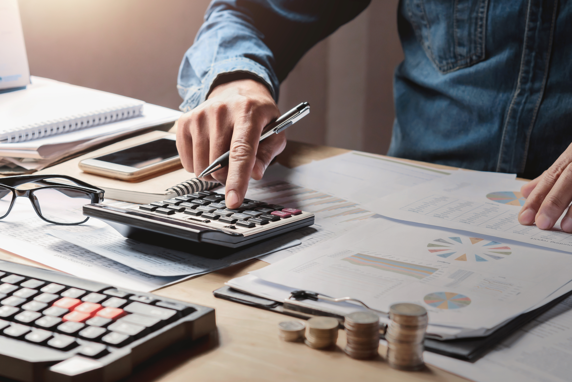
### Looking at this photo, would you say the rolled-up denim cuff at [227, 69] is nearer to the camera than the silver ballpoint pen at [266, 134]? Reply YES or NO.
NO

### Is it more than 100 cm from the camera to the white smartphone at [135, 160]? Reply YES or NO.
NO

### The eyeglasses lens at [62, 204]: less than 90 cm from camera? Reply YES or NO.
YES

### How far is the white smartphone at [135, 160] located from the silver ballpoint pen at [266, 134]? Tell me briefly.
Looks like 13.4 cm.

